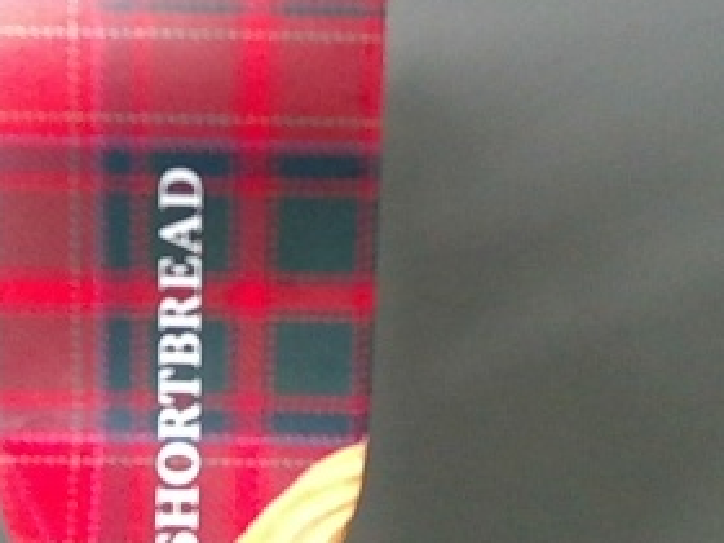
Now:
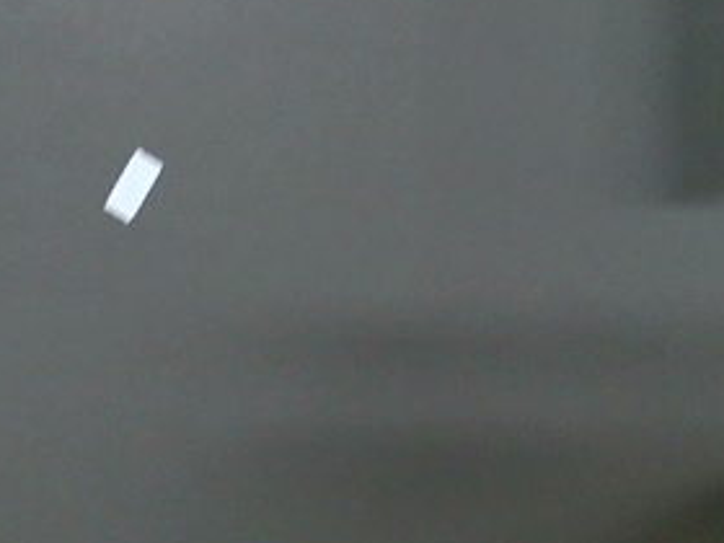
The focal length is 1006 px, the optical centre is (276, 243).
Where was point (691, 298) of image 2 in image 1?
out of view
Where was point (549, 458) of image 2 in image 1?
out of view
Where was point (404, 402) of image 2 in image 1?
out of view
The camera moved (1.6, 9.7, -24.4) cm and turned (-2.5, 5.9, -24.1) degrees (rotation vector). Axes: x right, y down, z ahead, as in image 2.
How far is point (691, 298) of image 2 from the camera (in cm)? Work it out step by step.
In image 1: out of view, so can't triangulate
Estimated depth ≈ 58.8 cm
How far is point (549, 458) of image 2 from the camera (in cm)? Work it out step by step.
In image 1: out of view, so can't triangulate
Estimated depth ≈ 60.3 cm
